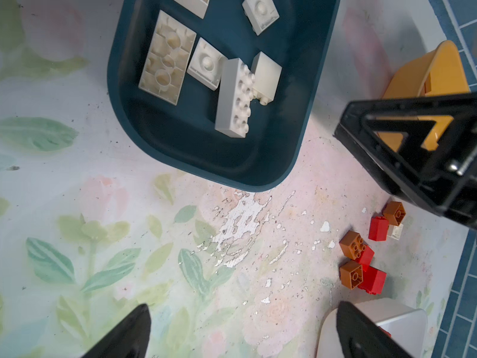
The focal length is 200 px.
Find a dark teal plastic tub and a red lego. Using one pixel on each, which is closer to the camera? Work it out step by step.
Dark teal plastic tub: pixel (173, 132), depth ≈ 20.3 cm
Red lego: pixel (374, 276), depth ≈ 35.2 cm
Compare the depths: 20.3 < 35.2
Answer: dark teal plastic tub
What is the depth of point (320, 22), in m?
0.212
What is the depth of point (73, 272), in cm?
18.2
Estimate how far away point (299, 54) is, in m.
0.231
